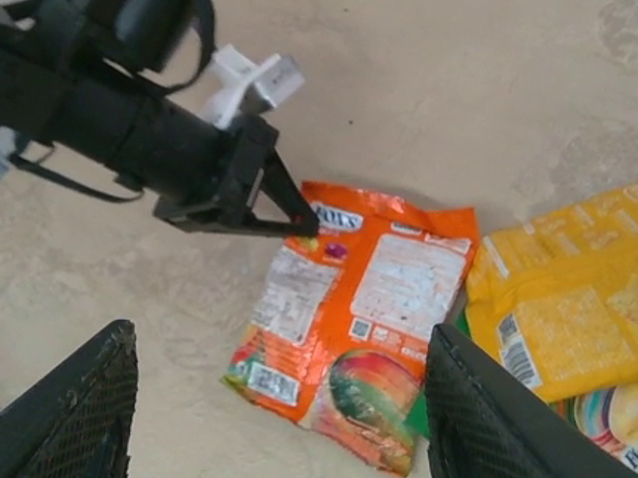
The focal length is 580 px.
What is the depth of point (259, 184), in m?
0.373
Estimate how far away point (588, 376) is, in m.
0.286
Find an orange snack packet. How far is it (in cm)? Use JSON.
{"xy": [332, 352], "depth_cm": 37.2}
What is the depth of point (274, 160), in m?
0.375
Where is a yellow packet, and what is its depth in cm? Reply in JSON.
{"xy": [595, 296], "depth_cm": 31.3}
